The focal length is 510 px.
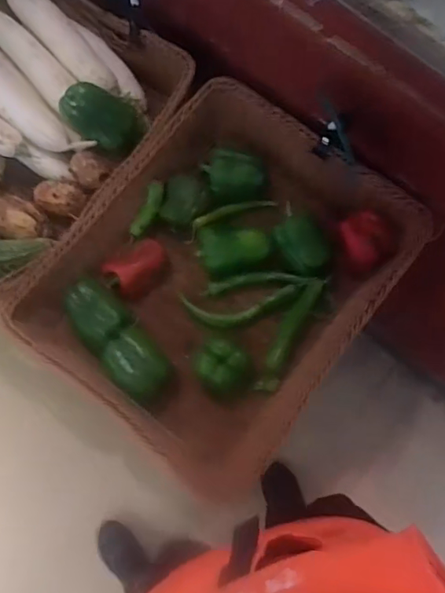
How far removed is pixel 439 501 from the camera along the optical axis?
4.257 feet

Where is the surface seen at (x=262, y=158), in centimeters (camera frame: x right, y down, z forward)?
(6.3, -21.7, 79.5)

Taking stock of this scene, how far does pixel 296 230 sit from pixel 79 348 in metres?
0.368

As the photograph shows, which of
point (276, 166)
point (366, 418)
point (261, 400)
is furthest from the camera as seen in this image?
point (366, 418)

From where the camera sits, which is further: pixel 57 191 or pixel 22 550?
pixel 22 550

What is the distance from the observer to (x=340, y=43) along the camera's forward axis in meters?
0.587

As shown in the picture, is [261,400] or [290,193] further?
[290,193]

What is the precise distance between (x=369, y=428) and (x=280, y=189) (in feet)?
2.717

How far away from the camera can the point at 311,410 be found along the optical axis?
139.5 cm

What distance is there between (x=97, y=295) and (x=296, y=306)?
28.1 cm

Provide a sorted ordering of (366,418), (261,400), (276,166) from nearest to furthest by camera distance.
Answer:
(261,400)
(276,166)
(366,418)

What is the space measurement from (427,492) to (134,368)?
3.230 feet

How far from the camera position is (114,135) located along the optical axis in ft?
2.465

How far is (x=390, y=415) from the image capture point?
1.351 m

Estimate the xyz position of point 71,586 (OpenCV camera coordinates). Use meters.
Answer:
(-0.433, 0.833, 1.475)

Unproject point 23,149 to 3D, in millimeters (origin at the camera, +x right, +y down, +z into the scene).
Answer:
(-303, -224, 773)

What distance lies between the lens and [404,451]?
4.391ft

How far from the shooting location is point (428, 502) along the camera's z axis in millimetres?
1312

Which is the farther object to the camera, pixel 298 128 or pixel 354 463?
pixel 354 463

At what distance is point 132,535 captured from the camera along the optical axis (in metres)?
1.172

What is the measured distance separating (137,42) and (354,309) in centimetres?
52.1

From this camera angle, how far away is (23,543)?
1.449 meters

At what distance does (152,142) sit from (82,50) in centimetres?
17.9
